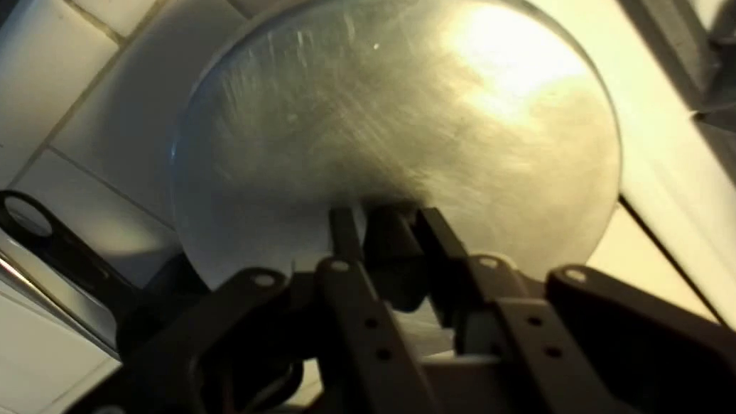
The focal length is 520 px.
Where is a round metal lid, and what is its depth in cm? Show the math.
Position in the image: (408, 91)
Edges: (179, 133), (614, 120)
Apparent span = sqrt((614 - 179)**2 + (133 - 120)**2) = 435 px
Actual span ~ 13.2 cm
Depth = focal length * actual span / apparent span = 520 * 13.2 / 435 = 15.8 cm
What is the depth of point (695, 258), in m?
0.286
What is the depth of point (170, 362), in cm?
9.4
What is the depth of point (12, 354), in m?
0.333
